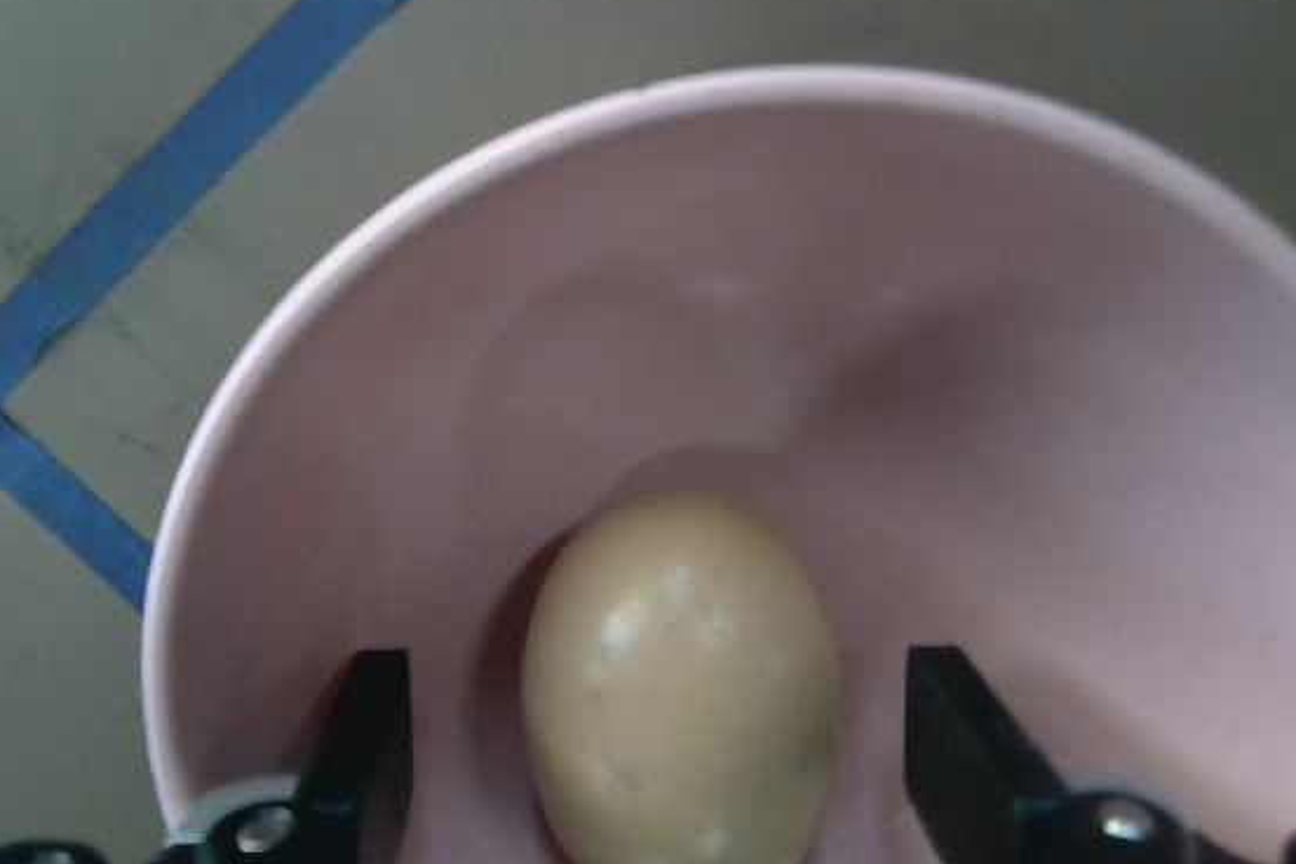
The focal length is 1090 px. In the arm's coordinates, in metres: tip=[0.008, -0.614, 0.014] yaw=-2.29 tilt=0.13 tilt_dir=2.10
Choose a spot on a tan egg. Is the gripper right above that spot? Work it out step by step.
Tan egg: pixel (682, 679)
Spot straight below the gripper: (653, 696)
Offset right in the picture ≈ 0.003 m
Offset up in the picture ≈ 0.018 m
Picture right, in the arm's axes = (cos(yaw), sin(yaw)) = (cos(-2.29), sin(-2.29)) = (-0.659, -0.752)
Picture up, in the arm's axes = (-sin(yaw), cos(yaw)) = (0.752, -0.659)
Move = offset right × picture right + offset up × picture up = 0.003 × (-0.659, -0.752) + 0.018 × (0.752, -0.659) = (0.012, -0.014) m
New position = tip + move = (0.008, -0.614) + (0.012, -0.014) = (0.020, -0.628) m
Length of the move = √(0.012² + (-0.014)²) = 0.018 m
Lined up (within 0.02 m)? 0.018 < 0.02, so yes
